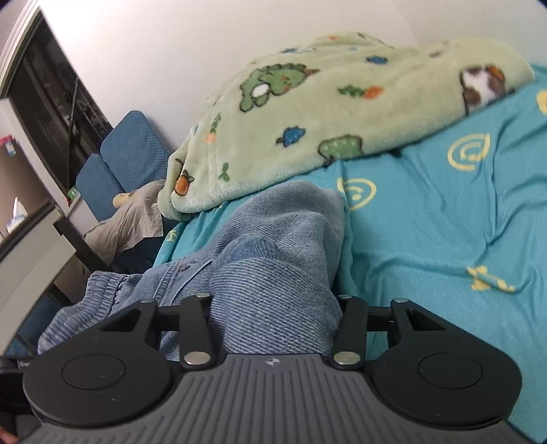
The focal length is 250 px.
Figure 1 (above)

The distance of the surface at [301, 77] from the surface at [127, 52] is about 99.9 centimetres.
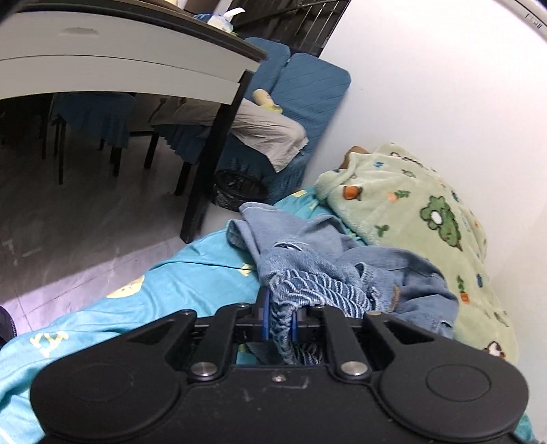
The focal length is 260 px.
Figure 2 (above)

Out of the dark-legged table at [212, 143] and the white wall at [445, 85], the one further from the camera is the white wall.
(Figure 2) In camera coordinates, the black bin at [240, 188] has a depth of 93.6 centimetres.
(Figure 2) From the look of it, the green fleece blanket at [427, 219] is 62.3 centimetres from the camera.
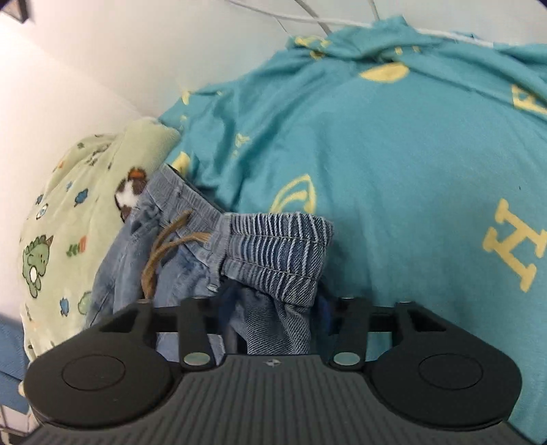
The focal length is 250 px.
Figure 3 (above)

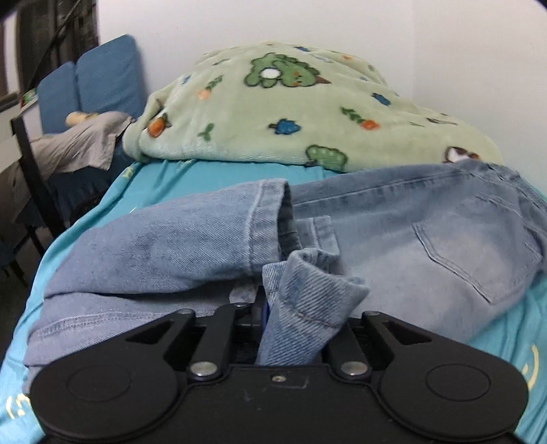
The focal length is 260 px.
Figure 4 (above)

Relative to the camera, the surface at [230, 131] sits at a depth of 46.1 centimetres.
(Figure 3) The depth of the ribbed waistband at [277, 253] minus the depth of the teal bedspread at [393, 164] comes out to -3.2 centimetres.
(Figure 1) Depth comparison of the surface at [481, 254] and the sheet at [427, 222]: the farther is the sheet at [427, 222].
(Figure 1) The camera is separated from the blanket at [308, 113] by 42.6 centimetres.
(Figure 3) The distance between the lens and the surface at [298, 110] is 26.4 centimetres.
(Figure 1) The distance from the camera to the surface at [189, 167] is 57.6 centimetres.
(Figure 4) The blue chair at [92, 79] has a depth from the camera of 74.8 centimetres.
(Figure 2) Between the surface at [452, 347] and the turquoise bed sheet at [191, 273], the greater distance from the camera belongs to the turquoise bed sheet at [191, 273].
